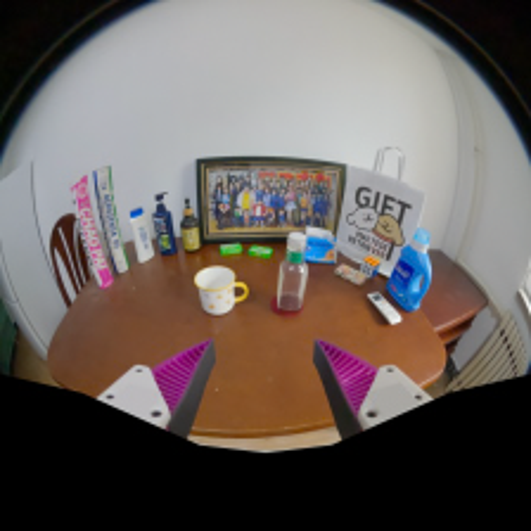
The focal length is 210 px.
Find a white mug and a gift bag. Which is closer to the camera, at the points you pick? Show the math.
White mug: pixel (219, 290), depth ≈ 45.7 cm
Gift bag: pixel (382, 212), depth ≈ 60.7 cm
Comparison: 45.7 < 60.7
Answer: white mug
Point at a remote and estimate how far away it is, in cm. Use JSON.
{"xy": [385, 306], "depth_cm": 51.4}
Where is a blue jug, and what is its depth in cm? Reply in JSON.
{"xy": [411, 271], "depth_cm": 49.6}
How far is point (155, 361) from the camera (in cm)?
36.6
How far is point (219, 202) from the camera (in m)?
0.77
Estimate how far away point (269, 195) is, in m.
0.78
